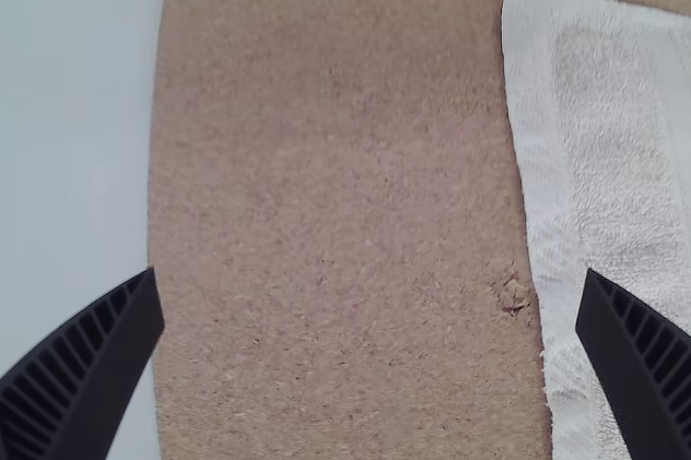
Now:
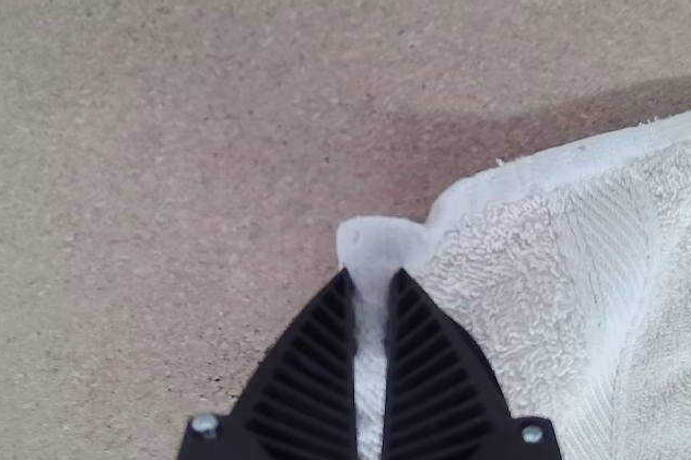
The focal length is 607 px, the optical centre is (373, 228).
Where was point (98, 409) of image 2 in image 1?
[367, 120]
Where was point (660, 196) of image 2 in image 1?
out of view
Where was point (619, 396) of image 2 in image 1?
out of view
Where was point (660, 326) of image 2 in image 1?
out of view
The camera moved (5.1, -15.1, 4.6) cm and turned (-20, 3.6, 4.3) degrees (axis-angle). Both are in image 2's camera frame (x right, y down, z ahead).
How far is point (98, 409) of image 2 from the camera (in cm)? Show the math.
Match in image 1: (367, 120)
Lens distortion: too large to triangulate
Depth ≈ 13.4 cm
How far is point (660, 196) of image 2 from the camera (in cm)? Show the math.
Match in image 1: out of view, so can't triangulate
Depth ≈ 13.3 cm
